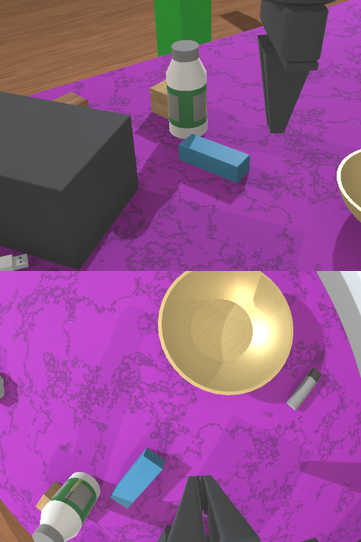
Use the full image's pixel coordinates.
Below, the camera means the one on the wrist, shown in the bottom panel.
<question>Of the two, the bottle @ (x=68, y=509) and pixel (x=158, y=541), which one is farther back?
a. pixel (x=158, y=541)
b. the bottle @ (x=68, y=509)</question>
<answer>a</answer>
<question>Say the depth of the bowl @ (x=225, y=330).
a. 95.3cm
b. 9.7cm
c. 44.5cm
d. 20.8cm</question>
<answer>d</answer>
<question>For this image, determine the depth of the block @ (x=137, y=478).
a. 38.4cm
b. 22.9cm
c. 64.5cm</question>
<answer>b</answer>
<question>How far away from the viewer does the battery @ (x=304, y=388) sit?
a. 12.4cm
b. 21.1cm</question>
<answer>b</answer>
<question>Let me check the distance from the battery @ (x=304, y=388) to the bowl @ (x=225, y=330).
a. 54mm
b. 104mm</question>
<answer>b</answer>
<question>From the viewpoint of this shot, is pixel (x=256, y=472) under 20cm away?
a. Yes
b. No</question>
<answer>b</answer>
